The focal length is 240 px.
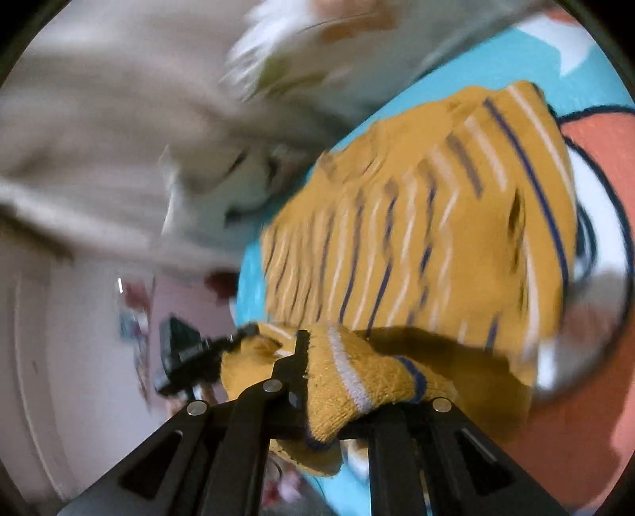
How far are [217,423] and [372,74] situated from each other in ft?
1.039

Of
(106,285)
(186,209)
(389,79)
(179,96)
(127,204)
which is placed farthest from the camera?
(106,285)

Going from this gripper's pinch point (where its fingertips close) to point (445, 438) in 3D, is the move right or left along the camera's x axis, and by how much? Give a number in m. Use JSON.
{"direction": "right", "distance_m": 0.036}

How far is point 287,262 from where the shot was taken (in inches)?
13.78

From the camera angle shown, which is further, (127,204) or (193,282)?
(193,282)

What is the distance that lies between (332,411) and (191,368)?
0.286 meters

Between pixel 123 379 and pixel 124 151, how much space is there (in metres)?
2.170

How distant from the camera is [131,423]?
1.427 meters

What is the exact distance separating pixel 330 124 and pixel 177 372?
447 mm

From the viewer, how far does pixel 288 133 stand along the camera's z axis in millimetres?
392

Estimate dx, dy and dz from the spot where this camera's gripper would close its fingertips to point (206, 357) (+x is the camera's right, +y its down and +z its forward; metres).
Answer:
(-0.143, 0.077, 0.163)

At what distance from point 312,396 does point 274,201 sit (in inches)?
18.88

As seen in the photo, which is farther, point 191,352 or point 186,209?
point 186,209

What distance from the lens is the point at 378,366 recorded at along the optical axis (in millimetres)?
75

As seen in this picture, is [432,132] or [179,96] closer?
[432,132]

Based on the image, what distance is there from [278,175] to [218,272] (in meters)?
1.188

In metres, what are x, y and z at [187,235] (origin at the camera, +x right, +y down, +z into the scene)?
(-0.321, -0.095, 0.564)

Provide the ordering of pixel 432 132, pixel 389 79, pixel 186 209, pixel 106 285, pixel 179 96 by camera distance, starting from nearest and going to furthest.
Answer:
1. pixel 432 132
2. pixel 389 79
3. pixel 179 96
4. pixel 186 209
5. pixel 106 285

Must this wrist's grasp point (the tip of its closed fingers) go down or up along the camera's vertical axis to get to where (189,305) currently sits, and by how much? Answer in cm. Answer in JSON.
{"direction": "down", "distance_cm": 22.9}

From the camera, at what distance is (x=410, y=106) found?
0.204m

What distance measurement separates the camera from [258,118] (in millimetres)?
340

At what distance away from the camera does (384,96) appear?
24.0 centimetres

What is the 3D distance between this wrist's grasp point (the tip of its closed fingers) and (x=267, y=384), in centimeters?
5.2

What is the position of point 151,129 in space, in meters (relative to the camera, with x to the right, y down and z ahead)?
(-0.297, -0.264, 0.318)

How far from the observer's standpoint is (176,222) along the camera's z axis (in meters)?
0.488

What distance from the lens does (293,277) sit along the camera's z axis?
32.1cm

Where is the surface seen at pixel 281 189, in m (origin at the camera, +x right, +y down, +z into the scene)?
(-0.064, -0.166, 0.467)
